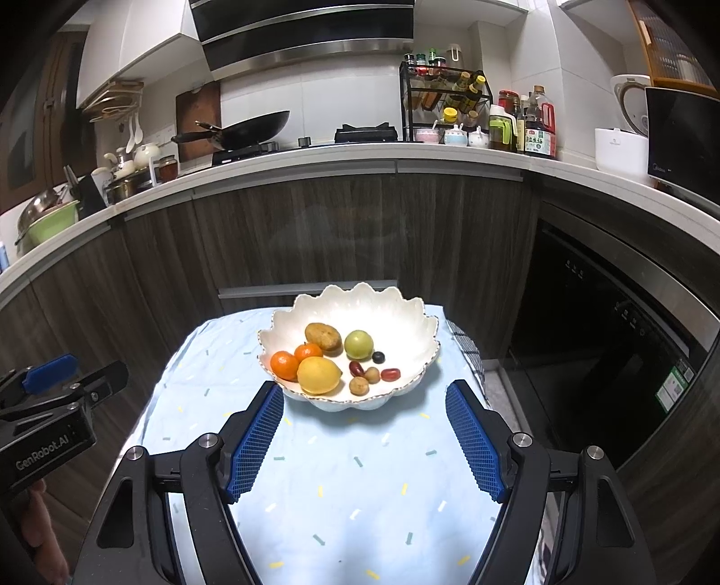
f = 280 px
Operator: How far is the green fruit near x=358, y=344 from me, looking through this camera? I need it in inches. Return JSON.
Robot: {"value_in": 17}
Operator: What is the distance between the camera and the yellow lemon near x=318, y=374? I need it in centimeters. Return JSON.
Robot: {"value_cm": 37}
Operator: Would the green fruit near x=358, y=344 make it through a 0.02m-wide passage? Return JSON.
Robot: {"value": false}
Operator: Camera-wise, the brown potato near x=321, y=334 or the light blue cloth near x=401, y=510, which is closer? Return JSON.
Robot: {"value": "light blue cloth"}
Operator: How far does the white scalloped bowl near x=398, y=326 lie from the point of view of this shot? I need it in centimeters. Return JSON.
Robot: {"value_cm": 49}
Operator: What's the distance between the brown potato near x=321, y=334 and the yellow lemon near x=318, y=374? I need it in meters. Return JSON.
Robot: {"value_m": 0.10}
